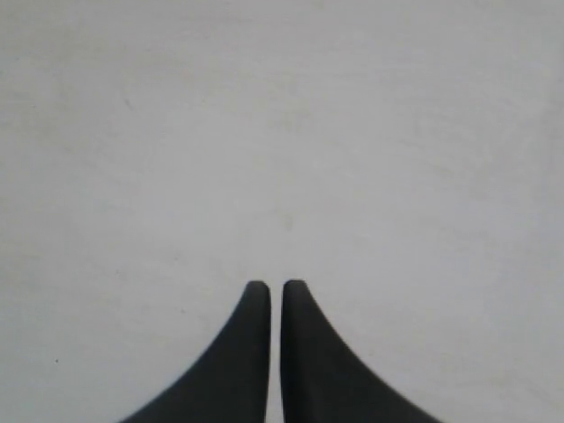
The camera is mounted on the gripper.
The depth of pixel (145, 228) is 27 cm.
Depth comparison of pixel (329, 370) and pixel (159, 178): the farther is pixel (159, 178).
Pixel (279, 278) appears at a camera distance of 27 cm.
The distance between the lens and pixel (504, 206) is 26 cm.
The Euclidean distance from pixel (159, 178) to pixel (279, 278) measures 9 cm.
